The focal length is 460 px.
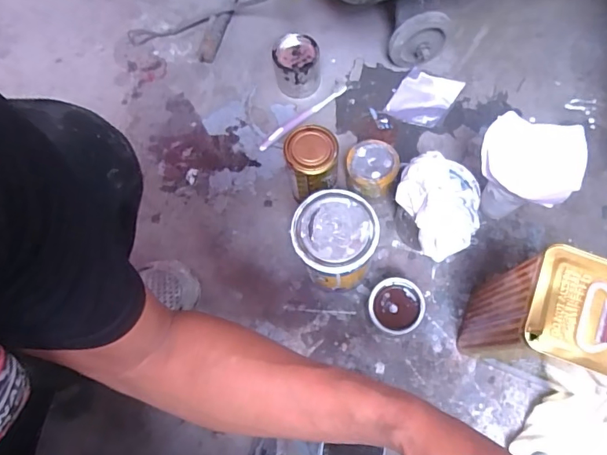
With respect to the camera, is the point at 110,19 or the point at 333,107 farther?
the point at 110,19

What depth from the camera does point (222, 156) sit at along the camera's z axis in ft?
2.514

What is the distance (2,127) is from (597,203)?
2.507 feet

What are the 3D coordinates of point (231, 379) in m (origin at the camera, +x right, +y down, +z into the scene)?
(-0.053, 0.114, 0.348)

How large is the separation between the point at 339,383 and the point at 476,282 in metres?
0.407

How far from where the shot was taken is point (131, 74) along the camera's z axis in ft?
2.745

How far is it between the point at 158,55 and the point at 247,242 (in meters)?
0.393

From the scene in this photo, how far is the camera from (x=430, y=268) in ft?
2.217

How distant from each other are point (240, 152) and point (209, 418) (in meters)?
0.492

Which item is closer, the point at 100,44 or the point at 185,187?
the point at 185,187

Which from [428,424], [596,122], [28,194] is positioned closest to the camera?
[28,194]

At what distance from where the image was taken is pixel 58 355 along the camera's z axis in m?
0.330

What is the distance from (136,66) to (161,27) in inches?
3.80

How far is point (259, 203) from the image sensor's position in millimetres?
734

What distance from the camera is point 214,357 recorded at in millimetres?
355

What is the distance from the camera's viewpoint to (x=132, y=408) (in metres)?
0.642

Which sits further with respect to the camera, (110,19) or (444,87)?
(110,19)

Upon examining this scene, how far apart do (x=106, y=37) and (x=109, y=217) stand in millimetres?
659

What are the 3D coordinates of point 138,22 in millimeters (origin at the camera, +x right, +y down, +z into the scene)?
(-304, -380, 873)

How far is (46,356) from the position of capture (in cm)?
33.0

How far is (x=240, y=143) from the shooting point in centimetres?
77.5

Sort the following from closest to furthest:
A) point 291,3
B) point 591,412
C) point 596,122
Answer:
1. point 591,412
2. point 596,122
3. point 291,3

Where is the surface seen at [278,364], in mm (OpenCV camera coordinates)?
(-18, 103, 346)
